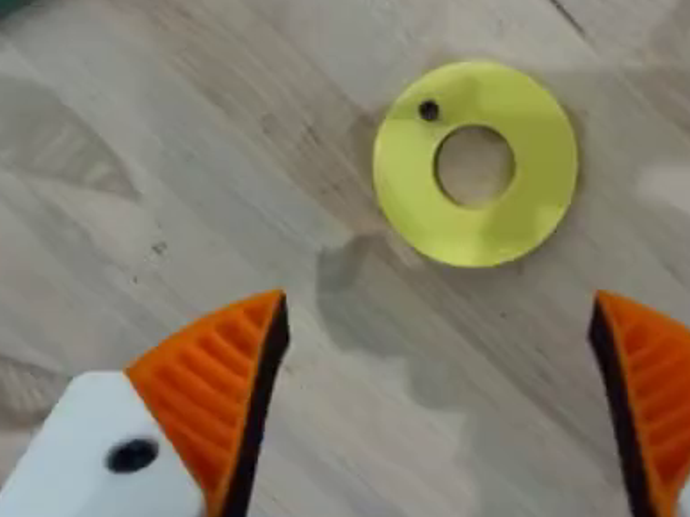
Which lies at a shorter distance from the camera: the point at 176,484 or the yellow disc at 475,162? The point at 176,484.
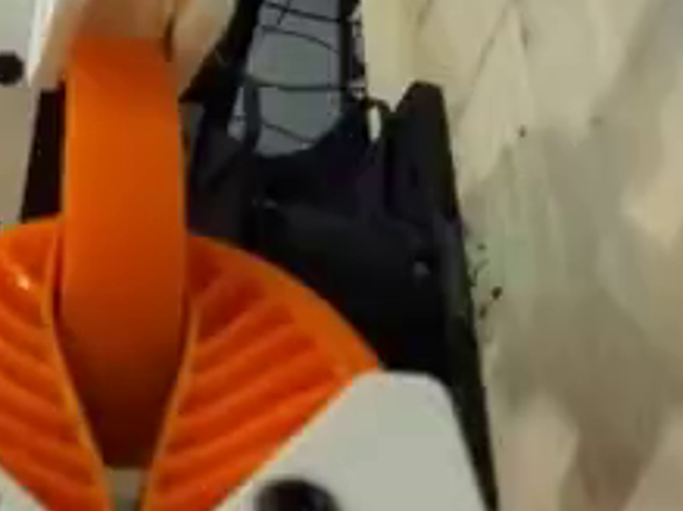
Which lies at a shorter distance from the camera: the point at 444,222 or the point at 129,241? The point at 129,241.
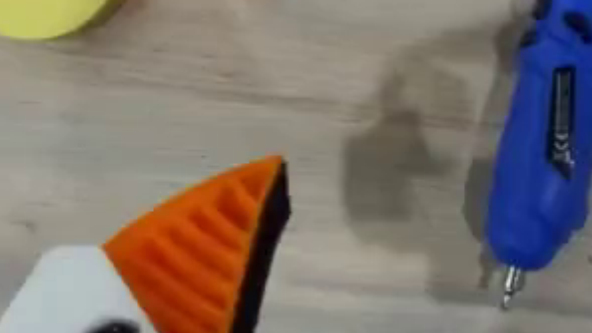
Which lies at a shorter distance from the camera: the point at 377,102 or the screwdriver at 579,60? The screwdriver at 579,60.
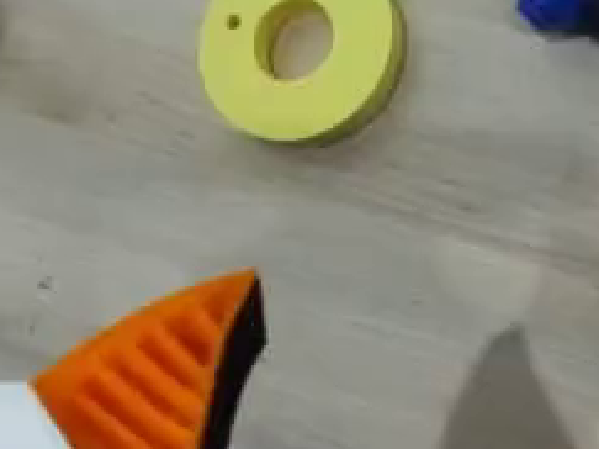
Which lies at a shorter distance from the camera: the point at 80,240 or the point at 442,294? The point at 442,294.
